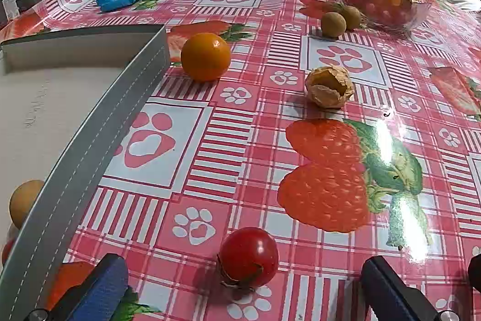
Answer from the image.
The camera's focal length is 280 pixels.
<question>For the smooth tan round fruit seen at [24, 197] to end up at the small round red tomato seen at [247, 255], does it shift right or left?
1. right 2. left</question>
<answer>1</answer>
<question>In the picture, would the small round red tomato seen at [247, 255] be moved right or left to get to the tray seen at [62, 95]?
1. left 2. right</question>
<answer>1</answer>
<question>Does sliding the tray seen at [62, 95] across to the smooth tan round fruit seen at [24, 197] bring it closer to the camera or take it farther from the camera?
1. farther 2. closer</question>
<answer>2</answer>
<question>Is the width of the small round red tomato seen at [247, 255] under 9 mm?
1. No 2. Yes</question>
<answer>1</answer>
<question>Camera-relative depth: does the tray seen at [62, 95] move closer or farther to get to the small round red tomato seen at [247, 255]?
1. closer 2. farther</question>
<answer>1</answer>
